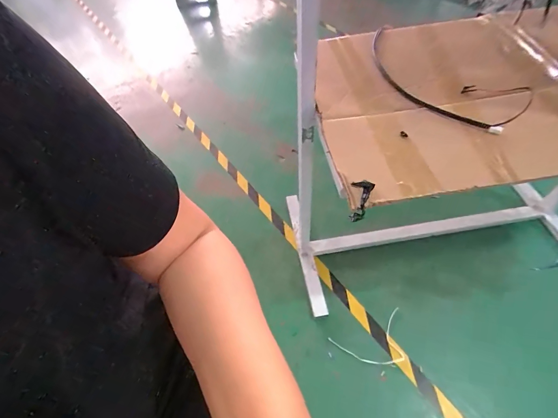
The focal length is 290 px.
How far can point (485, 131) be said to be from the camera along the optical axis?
0.497m

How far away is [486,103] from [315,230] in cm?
81.2

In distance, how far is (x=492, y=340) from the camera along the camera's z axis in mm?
874

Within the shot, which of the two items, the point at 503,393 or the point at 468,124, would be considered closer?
the point at 468,124

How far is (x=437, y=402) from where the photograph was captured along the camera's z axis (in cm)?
76.9

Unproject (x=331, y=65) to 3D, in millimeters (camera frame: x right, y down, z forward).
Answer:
(122, -334, 677)

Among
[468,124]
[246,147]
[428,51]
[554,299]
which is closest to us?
[468,124]

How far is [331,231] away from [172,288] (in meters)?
1.022

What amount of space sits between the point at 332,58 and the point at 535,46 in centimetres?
45.1

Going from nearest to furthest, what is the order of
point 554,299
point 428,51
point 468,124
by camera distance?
point 468,124
point 428,51
point 554,299

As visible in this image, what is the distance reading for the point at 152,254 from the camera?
26.1 centimetres

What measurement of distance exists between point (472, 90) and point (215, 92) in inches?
58.64

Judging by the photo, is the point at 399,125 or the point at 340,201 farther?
the point at 340,201

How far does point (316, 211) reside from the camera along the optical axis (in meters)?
1.206

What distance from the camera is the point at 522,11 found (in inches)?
24.21

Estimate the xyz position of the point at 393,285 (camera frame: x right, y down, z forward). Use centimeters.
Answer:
(37.0, 24.7, 93.8)

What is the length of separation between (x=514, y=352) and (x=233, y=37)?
2156mm

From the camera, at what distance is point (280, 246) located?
1.116 m

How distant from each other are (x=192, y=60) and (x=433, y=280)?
174.2cm

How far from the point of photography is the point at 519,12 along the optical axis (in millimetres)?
621

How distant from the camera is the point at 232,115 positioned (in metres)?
1.706

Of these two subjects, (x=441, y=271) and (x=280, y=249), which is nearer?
(x=441, y=271)

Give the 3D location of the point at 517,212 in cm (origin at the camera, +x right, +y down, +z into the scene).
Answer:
(84.0, 1.1, 102.9)
